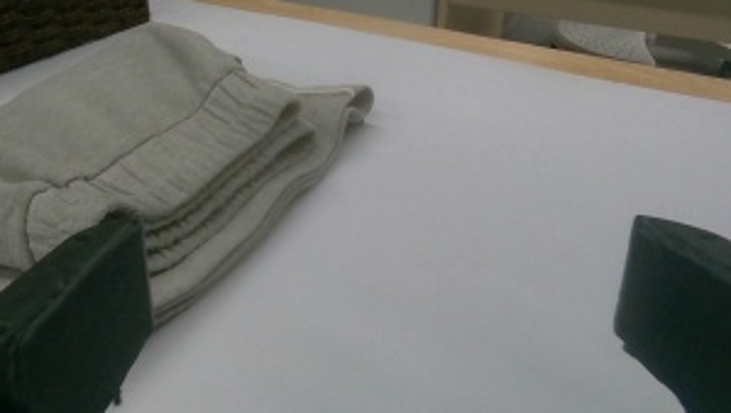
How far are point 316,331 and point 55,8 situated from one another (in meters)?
0.380

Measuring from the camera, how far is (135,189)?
22.0cm

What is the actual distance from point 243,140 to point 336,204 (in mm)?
55

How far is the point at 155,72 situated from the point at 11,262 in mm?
148

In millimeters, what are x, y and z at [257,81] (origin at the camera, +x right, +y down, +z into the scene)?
(-56, -64, 269)

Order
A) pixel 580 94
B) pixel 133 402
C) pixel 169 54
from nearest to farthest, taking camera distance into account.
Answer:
pixel 133 402
pixel 169 54
pixel 580 94

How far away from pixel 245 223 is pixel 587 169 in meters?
0.182

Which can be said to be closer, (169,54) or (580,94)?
(169,54)

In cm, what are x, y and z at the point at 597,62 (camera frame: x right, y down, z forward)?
(19.2, -12.0, 45.7)

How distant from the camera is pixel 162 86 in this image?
293mm

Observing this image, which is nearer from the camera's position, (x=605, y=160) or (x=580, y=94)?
(x=605, y=160)

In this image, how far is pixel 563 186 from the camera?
0.913ft

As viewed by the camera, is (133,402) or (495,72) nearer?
(133,402)

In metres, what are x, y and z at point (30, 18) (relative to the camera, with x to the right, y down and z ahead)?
(-0.265, -0.149, 0.398)

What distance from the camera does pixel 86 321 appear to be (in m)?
0.068

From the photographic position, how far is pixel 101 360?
0.234 feet

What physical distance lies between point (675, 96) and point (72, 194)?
0.361m

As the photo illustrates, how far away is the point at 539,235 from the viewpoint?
0.812 ft

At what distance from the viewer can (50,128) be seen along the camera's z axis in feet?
0.858

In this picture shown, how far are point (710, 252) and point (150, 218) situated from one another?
0.193m

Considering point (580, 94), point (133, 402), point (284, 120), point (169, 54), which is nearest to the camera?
point (133, 402)

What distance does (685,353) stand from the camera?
0.273 ft

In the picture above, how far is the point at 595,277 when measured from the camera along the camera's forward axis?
0.226 m
